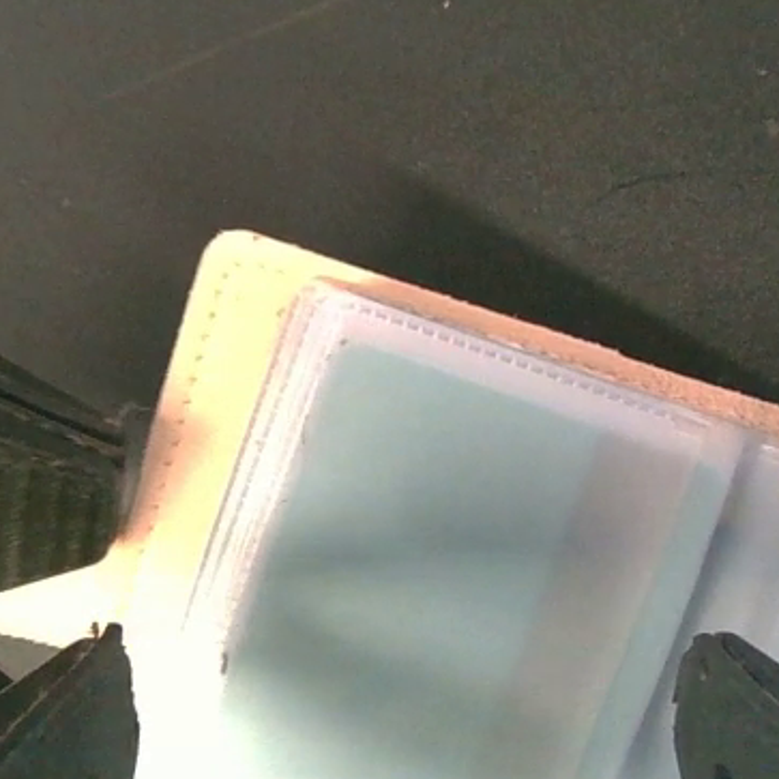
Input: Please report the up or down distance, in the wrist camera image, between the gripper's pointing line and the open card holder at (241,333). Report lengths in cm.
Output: Up: 2.9cm.
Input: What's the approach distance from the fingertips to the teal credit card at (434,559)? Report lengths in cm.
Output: 1.9cm.
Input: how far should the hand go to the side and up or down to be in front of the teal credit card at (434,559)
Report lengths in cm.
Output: Right: 0.4cm, then up: 0.3cm.
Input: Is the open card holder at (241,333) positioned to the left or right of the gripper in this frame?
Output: Left.
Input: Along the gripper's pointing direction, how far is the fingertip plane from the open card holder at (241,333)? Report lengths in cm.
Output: 3.3cm.
